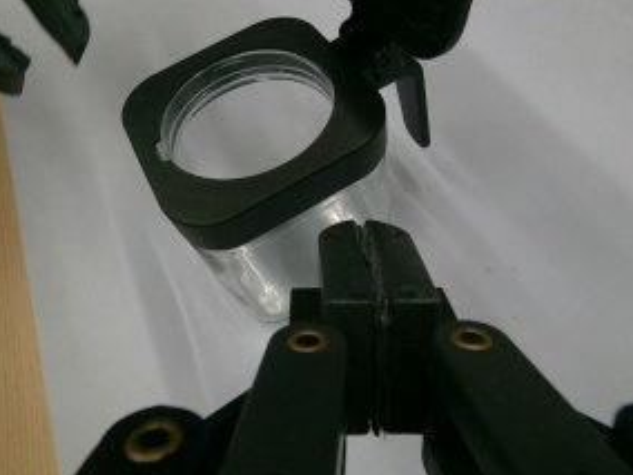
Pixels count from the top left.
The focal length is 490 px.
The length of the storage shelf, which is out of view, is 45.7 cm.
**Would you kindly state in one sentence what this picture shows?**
The picture shows a black gripper in front of an open, transparent container with a black rim on a white surface.

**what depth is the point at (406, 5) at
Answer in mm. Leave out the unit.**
136

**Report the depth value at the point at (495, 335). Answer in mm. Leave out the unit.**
72

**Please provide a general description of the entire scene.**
A clear container with a black rim and an open black top stands on a white surface. The closed black jaws of a gripper extend into view from the bottom, and a strip of light wood-coloured surface is visible along the left edge. Part of another dark object appears in the upper left corner.

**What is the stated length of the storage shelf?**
45.7 cm

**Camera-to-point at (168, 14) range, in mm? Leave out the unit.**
324

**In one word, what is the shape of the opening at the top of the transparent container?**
Round

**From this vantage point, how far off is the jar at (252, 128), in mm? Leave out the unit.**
264

